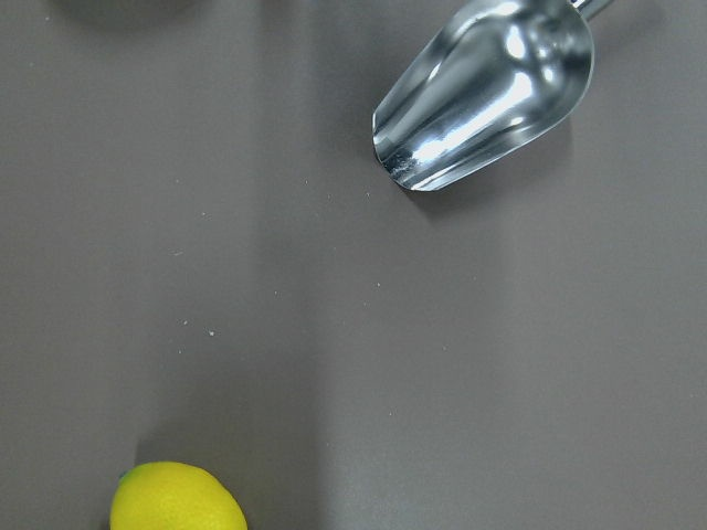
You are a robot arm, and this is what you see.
**i need the depth for point (55,260)**
0.356 m.

**What is the distance between the camera and point (558,301)?**
0.341 m.

**What's the depth of the metal scoop at (487,87) in this frame?**
0.331 m.

**I'd like the distance from the camera to point (206,269).**
0.351 m.

